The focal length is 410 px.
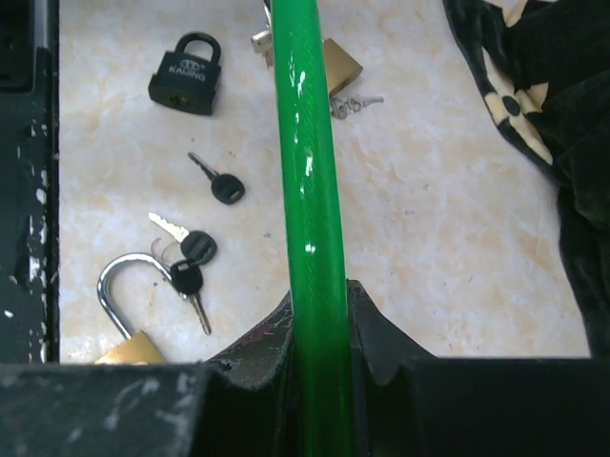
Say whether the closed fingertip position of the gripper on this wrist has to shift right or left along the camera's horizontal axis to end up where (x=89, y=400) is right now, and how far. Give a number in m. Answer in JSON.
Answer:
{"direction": "left", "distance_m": 0.027}

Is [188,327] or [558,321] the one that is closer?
[188,327]

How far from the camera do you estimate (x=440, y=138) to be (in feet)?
1.472

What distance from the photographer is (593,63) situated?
1.215 feet

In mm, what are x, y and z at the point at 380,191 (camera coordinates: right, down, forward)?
(77, -37, 413)

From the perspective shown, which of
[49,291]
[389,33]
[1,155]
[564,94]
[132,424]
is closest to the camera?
[132,424]

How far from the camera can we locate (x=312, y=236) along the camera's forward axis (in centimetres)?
9.4

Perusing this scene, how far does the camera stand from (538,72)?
0.434 m

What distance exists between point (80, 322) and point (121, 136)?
0.536 ft

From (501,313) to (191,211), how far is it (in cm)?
31.3

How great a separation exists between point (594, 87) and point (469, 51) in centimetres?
16.7

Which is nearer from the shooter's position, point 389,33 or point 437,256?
point 437,256

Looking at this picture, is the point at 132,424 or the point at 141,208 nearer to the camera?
the point at 132,424

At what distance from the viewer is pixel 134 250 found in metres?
0.353

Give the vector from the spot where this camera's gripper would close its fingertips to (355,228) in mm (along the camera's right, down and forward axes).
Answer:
(39, -22, 247)

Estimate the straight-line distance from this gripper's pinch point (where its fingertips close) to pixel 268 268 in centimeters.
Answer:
22.4

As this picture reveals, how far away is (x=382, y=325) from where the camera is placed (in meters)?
0.098

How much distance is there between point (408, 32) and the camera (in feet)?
1.608

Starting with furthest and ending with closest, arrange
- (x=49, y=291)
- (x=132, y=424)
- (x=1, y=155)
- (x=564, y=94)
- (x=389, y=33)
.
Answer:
(x=389, y=33)
(x=564, y=94)
(x=1, y=155)
(x=49, y=291)
(x=132, y=424)

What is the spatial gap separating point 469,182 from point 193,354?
324 mm

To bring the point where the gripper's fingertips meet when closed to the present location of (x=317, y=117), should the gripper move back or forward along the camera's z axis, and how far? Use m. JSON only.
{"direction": "back", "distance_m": 0.050}

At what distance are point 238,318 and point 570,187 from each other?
1.262ft

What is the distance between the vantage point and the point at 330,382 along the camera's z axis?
90mm

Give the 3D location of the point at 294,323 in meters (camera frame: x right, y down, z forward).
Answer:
(-0.002, 0.023, 0.099)

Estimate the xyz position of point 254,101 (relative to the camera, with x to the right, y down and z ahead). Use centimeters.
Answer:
(-5.0, -12.7, 42.0)

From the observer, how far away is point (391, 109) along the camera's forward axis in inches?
17.65

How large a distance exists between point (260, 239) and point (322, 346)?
288 millimetres
